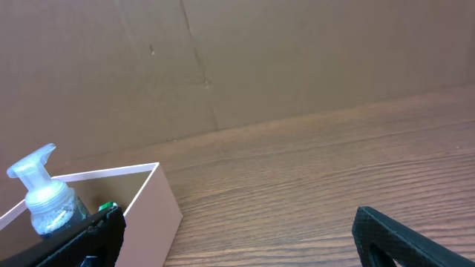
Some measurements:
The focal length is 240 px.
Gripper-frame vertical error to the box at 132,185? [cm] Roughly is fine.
Down: 15 centimeters.
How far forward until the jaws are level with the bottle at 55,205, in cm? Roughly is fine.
15 centimeters.
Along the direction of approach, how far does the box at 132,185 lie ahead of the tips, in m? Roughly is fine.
0.22 meters.
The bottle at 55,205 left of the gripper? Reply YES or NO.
YES.
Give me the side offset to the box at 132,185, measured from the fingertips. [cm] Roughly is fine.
Left: 16 centimeters.
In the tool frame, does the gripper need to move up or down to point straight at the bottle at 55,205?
Down.
